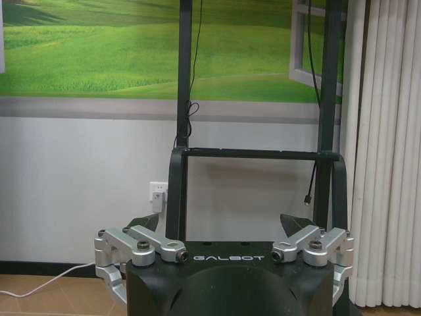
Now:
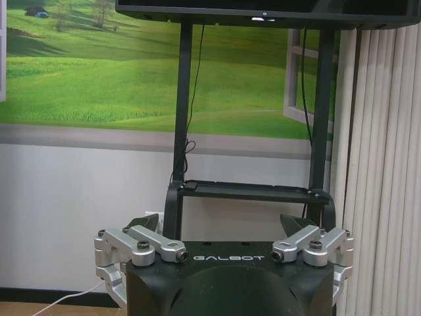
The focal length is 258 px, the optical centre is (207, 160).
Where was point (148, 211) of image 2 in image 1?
[152, 181]
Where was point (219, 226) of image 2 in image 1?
[225, 195]
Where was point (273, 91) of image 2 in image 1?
[278, 53]
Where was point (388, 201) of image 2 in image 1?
[401, 162]
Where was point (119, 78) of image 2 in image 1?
[119, 45]
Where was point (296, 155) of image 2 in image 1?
[303, 120]
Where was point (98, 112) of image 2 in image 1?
[98, 82]
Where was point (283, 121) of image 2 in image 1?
[289, 84]
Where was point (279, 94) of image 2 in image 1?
[284, 57]
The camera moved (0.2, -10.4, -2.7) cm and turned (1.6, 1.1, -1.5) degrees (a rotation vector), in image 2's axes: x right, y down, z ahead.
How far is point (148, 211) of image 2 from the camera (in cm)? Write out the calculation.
Same point in image 1: (152, 181)
Lens distortion: small
With the camera's turn undone = (152, 181) rotated by (-1.6, -1.1, 1.5) degrees = (146, 187)
Shift in y = 187 - 211 = -24 px
Pixels from centre = 187 - 160 = 27 px
Depth = (focal length * move down - pixels from centre * move ahead) / shift = (258 * (-10.4) - 27 * (-2.7)) / (-24) = (-2683.2 - (-72.9)) / (-24) = -2610.3 / (-24) = 108.8 cm
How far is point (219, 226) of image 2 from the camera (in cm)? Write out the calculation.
Same point in image 1: (225, 195)
Lens distortion: small
With the camera's turn undone = (225, 195) rotated by (-1.6, -1.1, 1.5) degrees = (219, 203)
Shift in y = 203 - 226 = -23 px
Pixels from centre = 203 - 160 = 43 px
Depth = (focal length * move down - pixels from centre * move ahead) / shift = (258 * (-10.4) - 43 * (-2.7)) / (-23) = (-2683.2 - (-116.1)) / (-23) = -2567.1 / (-23) = 111.6 cm
